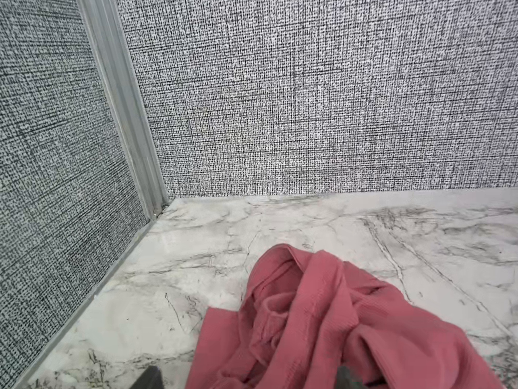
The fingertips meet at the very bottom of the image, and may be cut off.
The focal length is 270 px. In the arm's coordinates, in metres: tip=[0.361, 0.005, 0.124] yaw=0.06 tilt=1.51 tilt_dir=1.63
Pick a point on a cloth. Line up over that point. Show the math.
Cloth: pixel (320, 317)
Where the gripper would land: below the picture
Gap right in the picture: about 0.052 m
Gap up in the picture: about 0.083 m
Picture right, in the arm's axes = (cos(yaw), sin(yaw)) = (cos(0.06), sin(0.06)) = (0.998, 0.060)
Picture up, in the arm's axes = (-sin(yaw), cos(yaw)) = (-0.060, 0.998)
Move = gap right * picture right + gap up * picture up = 0.052 * (0.998, 0.060) + 0.083 * (-0.060, 0.998) = (0.047, 0.086) m
Target = tip + move = (0.361, 0.005) + (0.047, 0.086) = (0.408, 0.091) m
Length of the move = sqrt(0.047^2 + 0.086^2) = 0.098 m
Lined up to begin with (within 0.02 m)? 0.098 >= 0.02, so no
